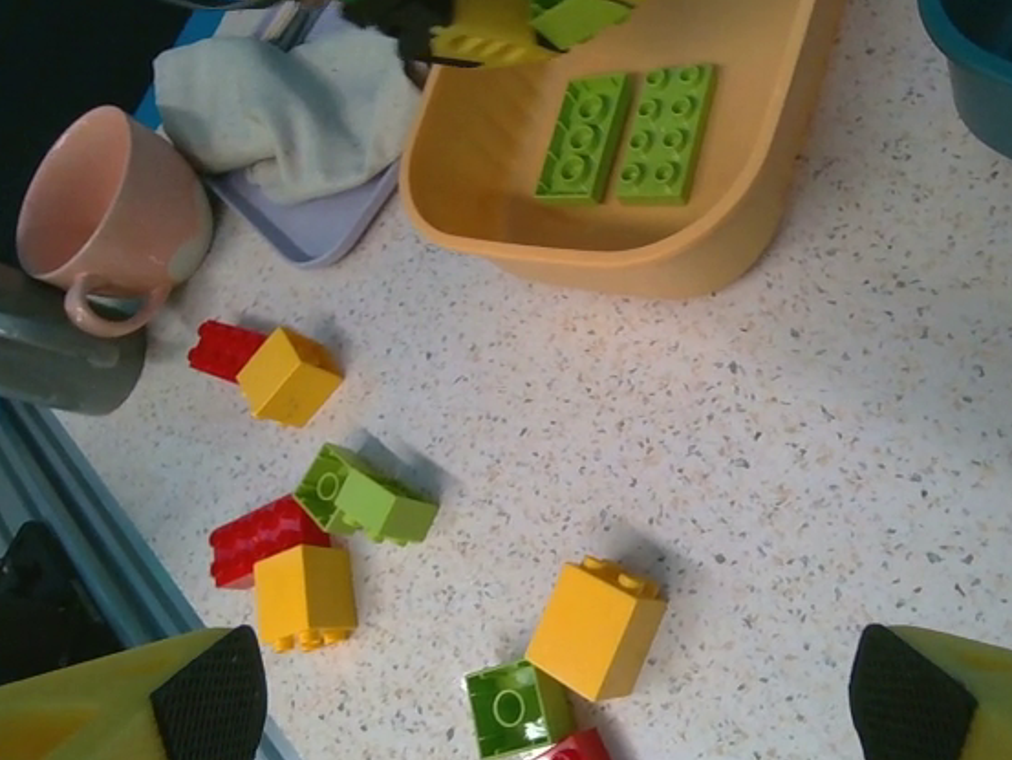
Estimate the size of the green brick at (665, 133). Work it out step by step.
Physical size ≈ 6.5 cm
Edges: (649, 204), (681, 67)
Size in pixels = sqrt((681 - 649)^2 + (204 - 67)^2) = 141 px
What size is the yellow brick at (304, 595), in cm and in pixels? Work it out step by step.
Physical size ≈ 4.5 cm
Edges: (300, 546), (309, 648)
Size in pixels = sqrt((309 - 300)^2 + (648 - 546)^2) = 102 px
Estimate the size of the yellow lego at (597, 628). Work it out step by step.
Physical size ≈ 4.4 cm
Edges: (571, 689), (623, 570)
Size in pixels = sqrt((623 - 571)^2 + (689 - 570)^2) = 130 px
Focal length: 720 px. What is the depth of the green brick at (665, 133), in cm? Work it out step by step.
Distance from the camera = focal length * physical size / size in pixels = 720 * 6.5 / 141 = 33.2 cm
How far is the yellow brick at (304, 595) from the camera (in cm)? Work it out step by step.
Distance from the camera = focal length * physical size / size in pixels = 720 * 4.5 / 102 = 31.8 cm
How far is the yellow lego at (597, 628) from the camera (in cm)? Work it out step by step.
Distance from the camera = focal length * physical size / size in pixels = 720 * 4.4 / 130 = 24.4 cm
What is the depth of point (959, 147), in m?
0.264
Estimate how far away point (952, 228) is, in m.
0.257
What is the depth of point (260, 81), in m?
0.430
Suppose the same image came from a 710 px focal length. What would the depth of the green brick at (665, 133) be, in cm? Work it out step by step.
Distance from the camera = focal length * physical size / size in pixels = 710 * 6.5 / 141 = 32.7 cm
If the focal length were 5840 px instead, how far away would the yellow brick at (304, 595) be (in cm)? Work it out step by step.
Distance from the camera = focal length * physical size / size in pixels = 5840 * 4.5 / 102 = 257.6 cm
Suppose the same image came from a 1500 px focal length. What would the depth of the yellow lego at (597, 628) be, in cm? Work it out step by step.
Distance from the camera = focal length * physical size / size in pixels = 1500 * 4.4 / 130 = 50.8 cm
